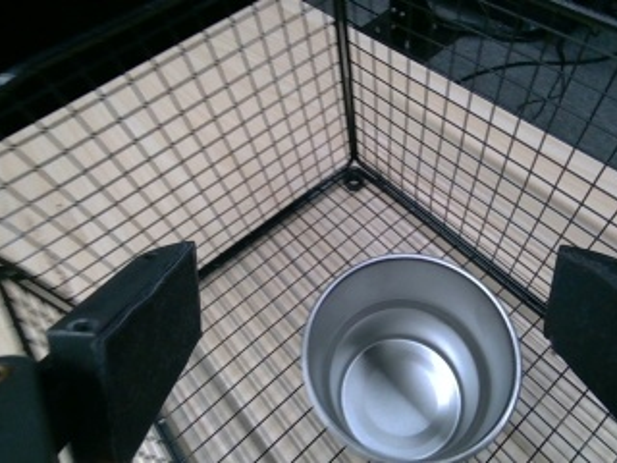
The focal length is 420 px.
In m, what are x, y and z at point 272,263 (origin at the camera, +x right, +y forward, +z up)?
(-0.023, 0.282, -0.021)

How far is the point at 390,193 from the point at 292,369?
0.14 metres

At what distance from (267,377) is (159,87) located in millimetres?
302

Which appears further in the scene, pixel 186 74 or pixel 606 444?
pixel 186 74

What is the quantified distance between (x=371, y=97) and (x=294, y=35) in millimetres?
125

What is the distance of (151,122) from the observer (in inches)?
15.06

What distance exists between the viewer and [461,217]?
0.905ft

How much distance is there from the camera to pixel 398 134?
0.33 meters

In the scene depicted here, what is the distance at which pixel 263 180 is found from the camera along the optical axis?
32.5 centimetres

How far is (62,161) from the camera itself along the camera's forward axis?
37.2 centimetres

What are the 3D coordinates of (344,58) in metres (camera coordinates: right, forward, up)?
(0.020, 0.236, 0.098)

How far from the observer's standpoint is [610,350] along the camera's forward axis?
2.70 inches

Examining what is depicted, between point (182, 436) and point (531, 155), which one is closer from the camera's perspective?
point (182, 436)

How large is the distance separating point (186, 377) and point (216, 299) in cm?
4.9

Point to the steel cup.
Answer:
(411, 355)

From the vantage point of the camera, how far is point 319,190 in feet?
1.00

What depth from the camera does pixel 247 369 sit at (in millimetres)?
246

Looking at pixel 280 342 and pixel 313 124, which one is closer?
pixel 280 342
